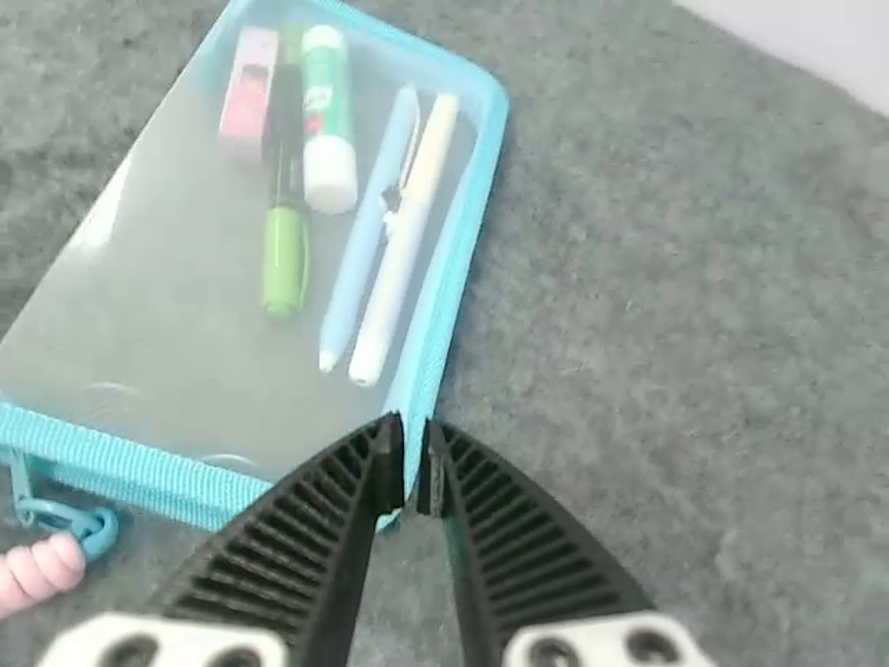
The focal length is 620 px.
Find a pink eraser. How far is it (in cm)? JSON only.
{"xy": [247, 96], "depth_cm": 26.6}
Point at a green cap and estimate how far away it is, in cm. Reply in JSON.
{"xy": [285, 271], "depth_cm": 23.4}
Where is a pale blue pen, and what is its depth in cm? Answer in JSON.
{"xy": [399, 138], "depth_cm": 27.6}
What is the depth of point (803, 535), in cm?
23.5
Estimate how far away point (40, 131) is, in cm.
23.7
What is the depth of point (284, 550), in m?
0.092
